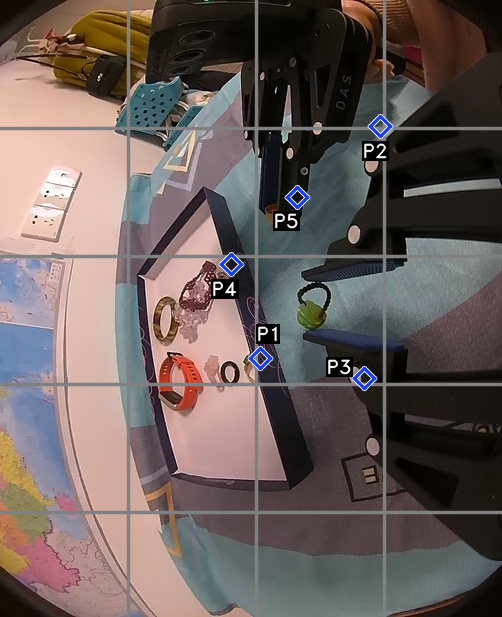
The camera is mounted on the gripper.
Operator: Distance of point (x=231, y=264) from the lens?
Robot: The depth is 19.7 centimetres.
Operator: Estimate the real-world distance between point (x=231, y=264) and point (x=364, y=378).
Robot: approx 14.9 centimetres
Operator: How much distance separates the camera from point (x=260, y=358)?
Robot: That's 16.5 centimetres.
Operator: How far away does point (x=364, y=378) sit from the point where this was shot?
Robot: Close to 7.3 centimetres.
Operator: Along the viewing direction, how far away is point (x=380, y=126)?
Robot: Roughly 13.3 centimetres from the viewpoint.
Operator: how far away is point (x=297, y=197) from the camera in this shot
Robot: That's 14.0 centimetres.
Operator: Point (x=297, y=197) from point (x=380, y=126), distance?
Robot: About 11.3 centimetres.
